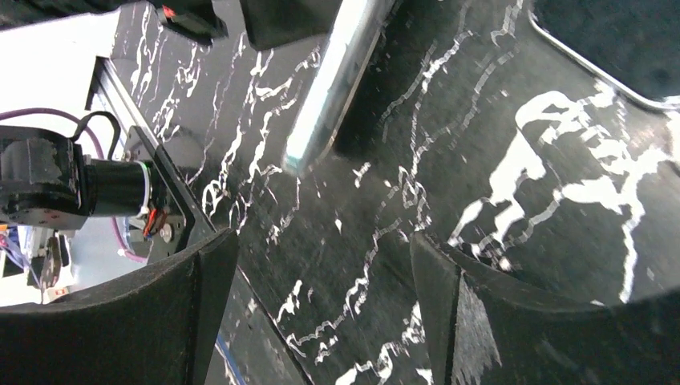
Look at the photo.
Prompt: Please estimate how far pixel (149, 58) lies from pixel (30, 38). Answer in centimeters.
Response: They're about 20.5 cm apart.

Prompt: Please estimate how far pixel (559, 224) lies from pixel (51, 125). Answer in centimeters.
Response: They're about 67.8 cm apart.

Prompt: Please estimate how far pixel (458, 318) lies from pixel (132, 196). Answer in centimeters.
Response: They're about 37.3 cm apart.

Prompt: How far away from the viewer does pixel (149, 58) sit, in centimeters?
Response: I'd estimate 42.2 cm.

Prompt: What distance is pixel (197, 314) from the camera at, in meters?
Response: 0.105 m, roughly.

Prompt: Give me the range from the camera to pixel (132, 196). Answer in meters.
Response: 0.365 m or so.

